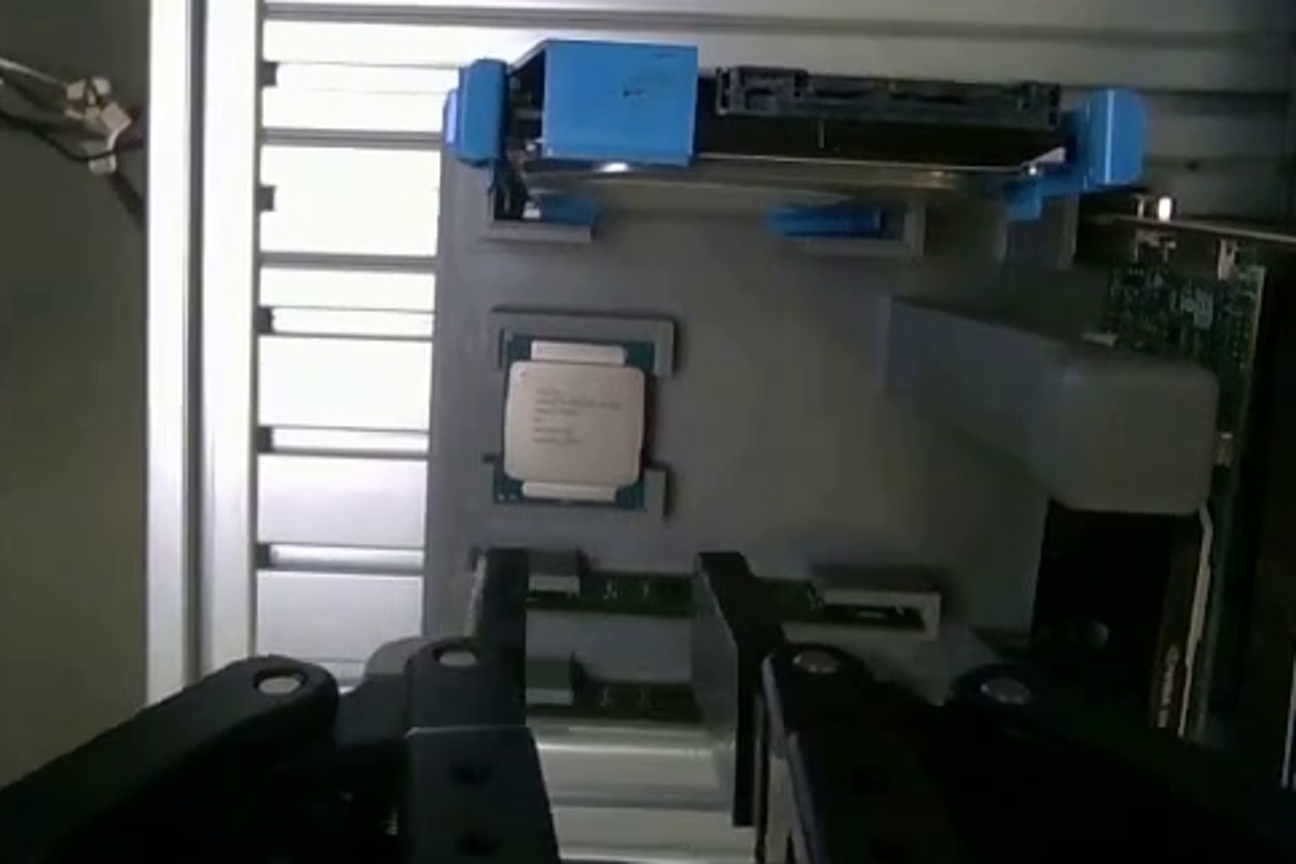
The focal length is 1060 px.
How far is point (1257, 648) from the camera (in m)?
0.33
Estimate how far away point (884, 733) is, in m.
0.09
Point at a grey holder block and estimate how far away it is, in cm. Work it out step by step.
Position in the image: (1112, 430)
Opposite edges: (1030, 472), (1064, 339)
Span in pixels = √((1064 − 1030)² + (472 − 339)²) = 137 px
Actual span ≈ 2.8 cm
Distance = focal length × actual span / span in pixels = 1060 × 2.8 / 137 = 21.7 cm
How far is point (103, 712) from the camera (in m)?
1.20
